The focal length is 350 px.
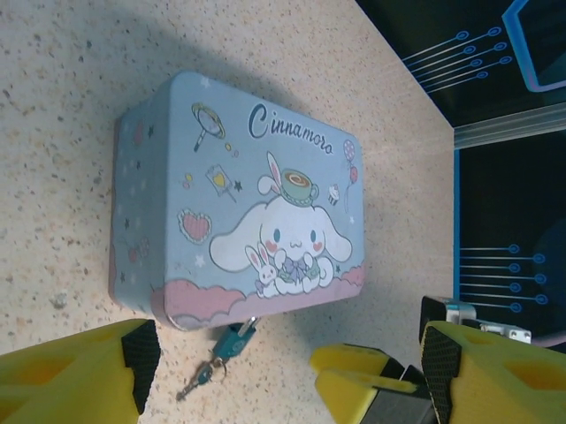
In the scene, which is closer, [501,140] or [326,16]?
[326,16]

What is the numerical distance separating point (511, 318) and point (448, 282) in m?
0.136

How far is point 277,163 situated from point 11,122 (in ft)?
0.473

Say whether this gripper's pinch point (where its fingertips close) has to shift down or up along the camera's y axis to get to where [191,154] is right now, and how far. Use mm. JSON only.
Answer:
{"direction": "up", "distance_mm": 63}

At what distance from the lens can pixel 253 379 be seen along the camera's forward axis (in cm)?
28.1

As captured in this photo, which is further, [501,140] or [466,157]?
[466,157]

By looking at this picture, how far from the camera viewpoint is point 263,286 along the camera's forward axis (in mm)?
197

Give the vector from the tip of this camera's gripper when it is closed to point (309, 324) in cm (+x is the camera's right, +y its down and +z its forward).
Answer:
(2.4, 7.7, 24.5)

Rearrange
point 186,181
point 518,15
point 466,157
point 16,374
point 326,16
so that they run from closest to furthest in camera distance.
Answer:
point 16,374 → point 186,181 → point 326,16 → point 518,15 → point 466,157

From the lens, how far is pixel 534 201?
2.184ft

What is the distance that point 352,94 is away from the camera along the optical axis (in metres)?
0.437

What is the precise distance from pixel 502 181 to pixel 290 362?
63.8cm

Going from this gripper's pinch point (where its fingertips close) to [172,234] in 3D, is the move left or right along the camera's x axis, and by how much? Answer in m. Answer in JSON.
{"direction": "left", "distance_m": 0.052}

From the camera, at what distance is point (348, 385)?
0.217 m

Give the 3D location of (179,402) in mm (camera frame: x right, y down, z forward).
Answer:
(-71, 130, 233)

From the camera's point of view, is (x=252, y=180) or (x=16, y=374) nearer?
(x=16, y=374)

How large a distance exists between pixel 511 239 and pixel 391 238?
35.7 cm

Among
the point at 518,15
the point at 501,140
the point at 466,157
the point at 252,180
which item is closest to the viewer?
the point at 252,180

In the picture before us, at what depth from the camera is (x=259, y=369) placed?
0.944 ft

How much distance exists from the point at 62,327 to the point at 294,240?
14.0cm

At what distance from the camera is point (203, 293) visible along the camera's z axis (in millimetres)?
168

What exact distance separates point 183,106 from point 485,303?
2.344 feet

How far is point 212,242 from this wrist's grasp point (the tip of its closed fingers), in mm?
91

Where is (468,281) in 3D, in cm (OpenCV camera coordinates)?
(38.3, 14.4, 70.6)

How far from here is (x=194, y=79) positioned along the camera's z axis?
6.89 inches

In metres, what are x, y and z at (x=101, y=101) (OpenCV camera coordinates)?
(-0.113, -0.069, 0.212)

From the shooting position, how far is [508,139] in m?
0.714
